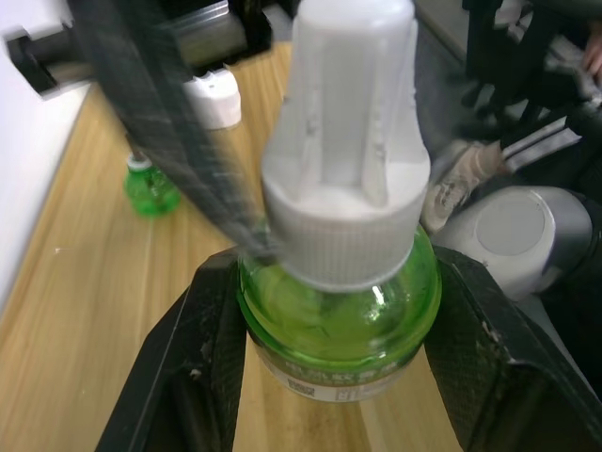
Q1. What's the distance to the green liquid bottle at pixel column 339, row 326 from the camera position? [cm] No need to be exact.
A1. Its depth is about 6cm.

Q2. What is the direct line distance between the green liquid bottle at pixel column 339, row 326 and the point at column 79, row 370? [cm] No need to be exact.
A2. That's roughly 25cm.

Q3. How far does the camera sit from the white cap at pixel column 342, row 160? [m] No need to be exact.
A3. 0.05m.

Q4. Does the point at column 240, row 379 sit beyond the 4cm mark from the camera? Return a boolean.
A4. true

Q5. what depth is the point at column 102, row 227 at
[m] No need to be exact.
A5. Roughly 0.33m from the viewpoint.

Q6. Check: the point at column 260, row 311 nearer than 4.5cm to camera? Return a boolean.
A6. false

